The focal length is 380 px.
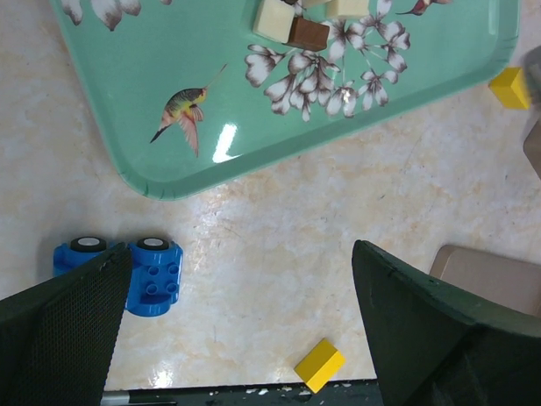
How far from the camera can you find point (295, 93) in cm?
33.0

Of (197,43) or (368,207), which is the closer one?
(197,43)

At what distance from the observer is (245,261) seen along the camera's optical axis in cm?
35.7

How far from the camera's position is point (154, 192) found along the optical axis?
0.925 feet

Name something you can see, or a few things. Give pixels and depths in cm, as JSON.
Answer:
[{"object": "yellow block", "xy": [510, 87], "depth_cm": 44.0}]

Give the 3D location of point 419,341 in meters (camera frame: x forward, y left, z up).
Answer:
(0.095, -0.036, -0.034)

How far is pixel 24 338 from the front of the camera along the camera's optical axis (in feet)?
0.237

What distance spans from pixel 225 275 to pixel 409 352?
0.263 meters

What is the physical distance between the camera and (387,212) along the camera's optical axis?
1.424 feet

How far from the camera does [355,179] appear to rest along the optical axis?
397 millimetres

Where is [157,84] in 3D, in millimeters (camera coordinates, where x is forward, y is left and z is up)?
(272, 83, 87)

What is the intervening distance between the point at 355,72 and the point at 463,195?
0.241 meters

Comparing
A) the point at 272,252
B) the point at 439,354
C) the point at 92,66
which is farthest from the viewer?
the point at 272,252

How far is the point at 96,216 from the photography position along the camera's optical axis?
27.9 cm

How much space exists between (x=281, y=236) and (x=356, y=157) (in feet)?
0.364

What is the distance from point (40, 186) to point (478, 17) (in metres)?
0.454

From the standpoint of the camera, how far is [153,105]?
0.900 feet

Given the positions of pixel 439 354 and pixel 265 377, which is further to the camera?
pixel 265 377
